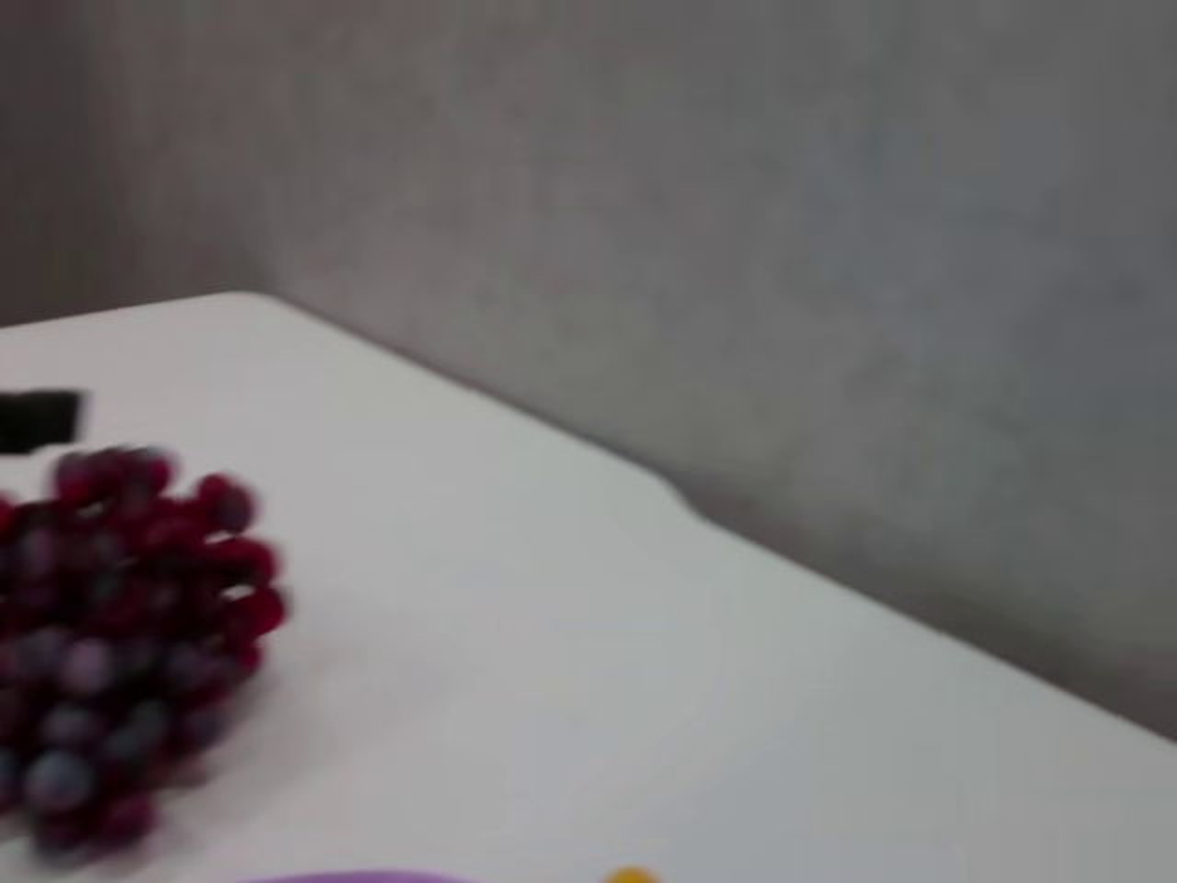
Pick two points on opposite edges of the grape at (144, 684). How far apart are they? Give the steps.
Physical size ~ 13.0 cm
Edge pixels: (144, 447), (144, 836)
Size in the image = 836 - 447 = 389 px
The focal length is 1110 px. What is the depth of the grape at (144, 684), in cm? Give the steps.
Depth = focal length * physical size / size in the image = 1110 * 13.0 / 389 = 37.1 cm
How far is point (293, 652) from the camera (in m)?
0.455
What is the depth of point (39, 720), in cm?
35.6
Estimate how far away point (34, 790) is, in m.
0.336
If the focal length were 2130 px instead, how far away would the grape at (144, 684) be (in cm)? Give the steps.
Depth = focal length * physical size / size in the image = 2130 * 13.0 / 389 = 71.2 cm
